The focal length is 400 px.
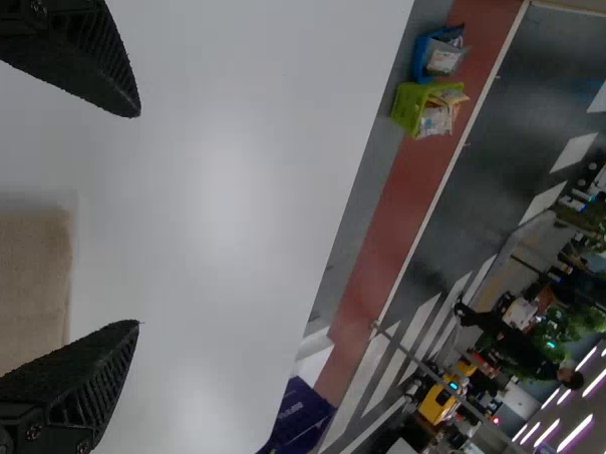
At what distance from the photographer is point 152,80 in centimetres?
32.1

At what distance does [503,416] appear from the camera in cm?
1028.8

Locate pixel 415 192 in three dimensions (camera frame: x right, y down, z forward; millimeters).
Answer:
(816, -248, 2859)

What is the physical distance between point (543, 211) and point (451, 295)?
3.068 m

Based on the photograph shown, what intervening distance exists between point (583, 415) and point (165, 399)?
33.767ft

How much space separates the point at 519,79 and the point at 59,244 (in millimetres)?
3548

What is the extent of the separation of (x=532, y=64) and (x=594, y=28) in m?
1.215

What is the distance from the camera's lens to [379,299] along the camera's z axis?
3.553m

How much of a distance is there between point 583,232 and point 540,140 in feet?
13.748

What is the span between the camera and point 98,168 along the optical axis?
331mm

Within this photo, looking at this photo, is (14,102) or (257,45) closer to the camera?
(14,102)

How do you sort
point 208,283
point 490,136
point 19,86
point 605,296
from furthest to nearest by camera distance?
point 605,296 > point 490,136 > point 208,283 > point 19,86

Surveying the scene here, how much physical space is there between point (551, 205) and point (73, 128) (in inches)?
338.91

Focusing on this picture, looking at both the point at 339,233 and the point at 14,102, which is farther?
the point at 339,233

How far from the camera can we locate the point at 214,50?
13.53 inches

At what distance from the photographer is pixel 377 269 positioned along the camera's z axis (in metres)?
3.134

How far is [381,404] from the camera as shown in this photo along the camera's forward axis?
20.558ft

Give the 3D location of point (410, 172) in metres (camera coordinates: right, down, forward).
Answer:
(0.717, -0.361, 2.624)

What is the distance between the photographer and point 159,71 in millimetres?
322

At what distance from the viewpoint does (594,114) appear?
5.807 metres

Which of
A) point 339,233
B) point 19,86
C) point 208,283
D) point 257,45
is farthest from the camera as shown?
point 339,233

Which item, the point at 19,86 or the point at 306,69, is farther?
the point at 306,69

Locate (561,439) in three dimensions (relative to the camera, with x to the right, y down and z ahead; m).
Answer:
(5.390, 4.444, 8.332)
